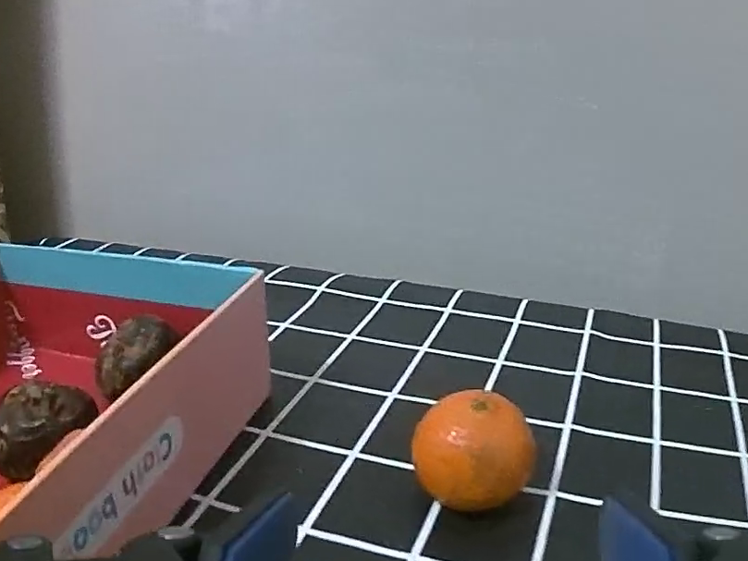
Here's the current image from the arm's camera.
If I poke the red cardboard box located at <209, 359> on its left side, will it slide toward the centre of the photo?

yes

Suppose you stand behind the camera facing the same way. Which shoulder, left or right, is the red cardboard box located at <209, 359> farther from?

right

